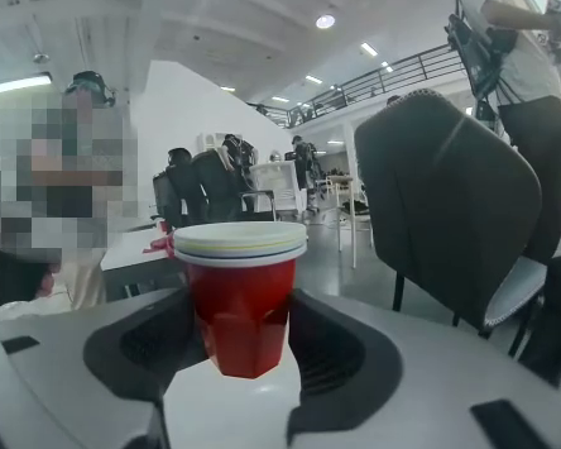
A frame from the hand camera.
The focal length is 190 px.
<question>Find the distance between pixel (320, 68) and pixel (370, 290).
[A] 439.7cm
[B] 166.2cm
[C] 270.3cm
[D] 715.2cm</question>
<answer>D</answer>
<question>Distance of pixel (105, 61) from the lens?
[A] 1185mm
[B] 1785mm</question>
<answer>A</answer>
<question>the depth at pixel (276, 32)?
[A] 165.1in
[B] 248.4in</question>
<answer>A</answer>
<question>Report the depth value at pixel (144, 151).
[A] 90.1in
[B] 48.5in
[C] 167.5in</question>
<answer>A</answer>
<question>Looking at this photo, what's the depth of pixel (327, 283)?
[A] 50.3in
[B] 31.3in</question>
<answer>A</answer>
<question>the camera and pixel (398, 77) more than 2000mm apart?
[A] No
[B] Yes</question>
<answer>B</answer>
